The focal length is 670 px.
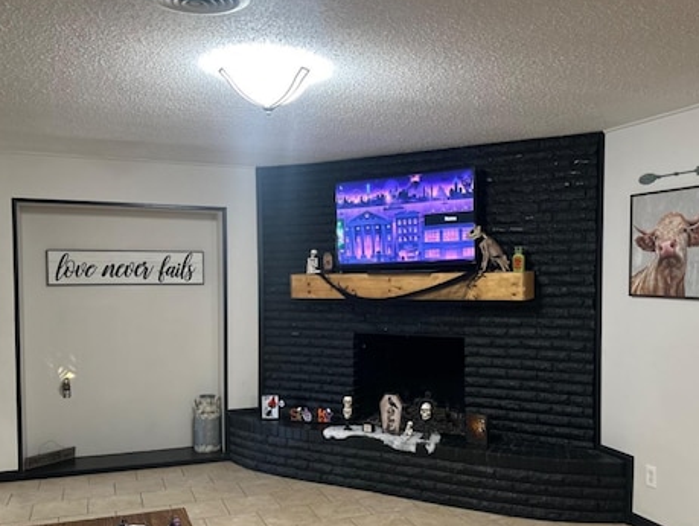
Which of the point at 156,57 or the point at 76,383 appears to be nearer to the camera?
the point at 156,57

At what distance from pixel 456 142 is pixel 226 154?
162 cm

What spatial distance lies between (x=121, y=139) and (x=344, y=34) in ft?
7.58

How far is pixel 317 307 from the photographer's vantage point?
4980 millimetres

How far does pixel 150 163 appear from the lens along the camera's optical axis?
16.4 ft

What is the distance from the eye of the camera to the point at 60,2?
2153mm

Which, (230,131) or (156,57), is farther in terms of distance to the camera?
(230,131)

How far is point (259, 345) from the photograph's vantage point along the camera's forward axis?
520 centimetres

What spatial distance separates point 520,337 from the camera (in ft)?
13.8

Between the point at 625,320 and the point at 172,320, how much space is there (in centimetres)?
332

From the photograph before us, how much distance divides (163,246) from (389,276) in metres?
1.90

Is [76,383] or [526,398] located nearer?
[526,398]

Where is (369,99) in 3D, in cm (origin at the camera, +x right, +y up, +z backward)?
(10, 79, -328)

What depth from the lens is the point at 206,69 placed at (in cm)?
281

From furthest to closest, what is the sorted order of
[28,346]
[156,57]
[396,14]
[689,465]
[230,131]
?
[28,346] > [230,131] > [689,465] > [156,57] > [396,14]

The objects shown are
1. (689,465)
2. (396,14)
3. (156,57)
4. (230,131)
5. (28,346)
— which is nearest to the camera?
(396,14)

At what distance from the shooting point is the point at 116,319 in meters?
5.15

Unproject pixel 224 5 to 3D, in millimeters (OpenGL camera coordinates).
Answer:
(-384, 792, -2113)

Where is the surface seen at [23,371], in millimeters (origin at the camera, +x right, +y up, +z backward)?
(-2357, -786, -4851)

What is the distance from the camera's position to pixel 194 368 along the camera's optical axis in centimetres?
532

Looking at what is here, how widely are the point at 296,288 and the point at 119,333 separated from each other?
145 cm

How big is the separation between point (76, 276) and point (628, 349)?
12.7 ft

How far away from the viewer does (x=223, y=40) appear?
97.2 inches
